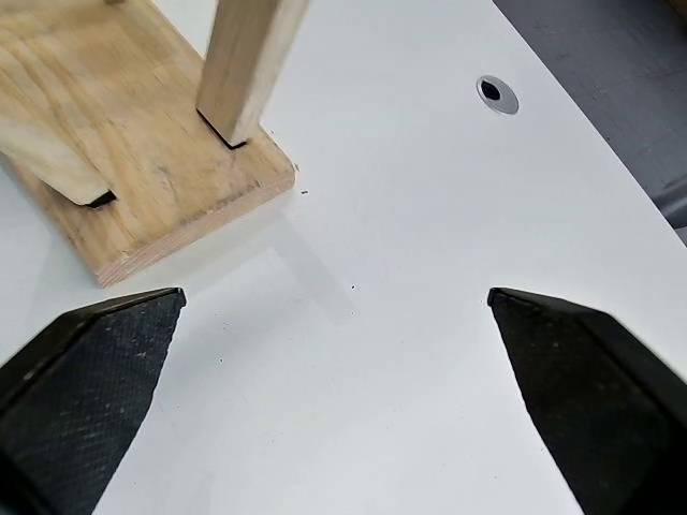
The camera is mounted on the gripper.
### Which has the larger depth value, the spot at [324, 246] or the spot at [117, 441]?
spot at [324, 246]

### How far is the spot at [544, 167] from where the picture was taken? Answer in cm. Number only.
35.4

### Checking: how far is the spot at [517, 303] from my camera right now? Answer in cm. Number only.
8.4

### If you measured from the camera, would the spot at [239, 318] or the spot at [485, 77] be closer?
spot at [239, 318]

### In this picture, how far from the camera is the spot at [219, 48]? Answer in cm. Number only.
17.3

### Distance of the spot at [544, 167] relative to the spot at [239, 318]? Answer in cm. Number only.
35.3

